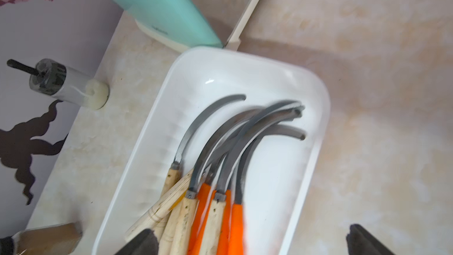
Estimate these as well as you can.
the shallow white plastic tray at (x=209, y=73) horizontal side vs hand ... Left.
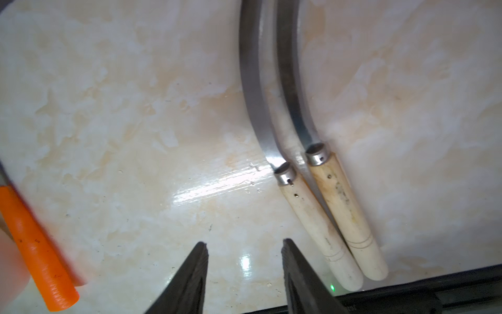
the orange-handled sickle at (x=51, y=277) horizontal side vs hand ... Left.
